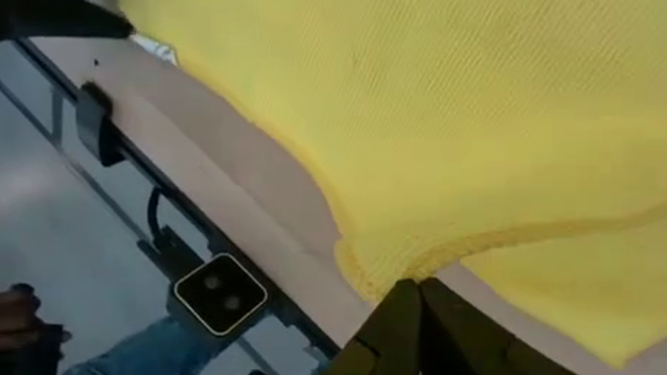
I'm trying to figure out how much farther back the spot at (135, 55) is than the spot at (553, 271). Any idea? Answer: around 4.5 in
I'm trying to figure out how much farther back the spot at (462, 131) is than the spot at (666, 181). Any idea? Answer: around 1.6 in
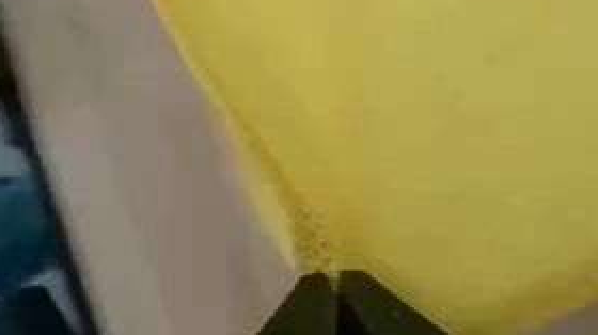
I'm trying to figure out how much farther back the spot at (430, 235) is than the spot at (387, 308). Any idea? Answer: around 1.9 in
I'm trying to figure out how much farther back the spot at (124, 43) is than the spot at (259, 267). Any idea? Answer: around 1.2 in
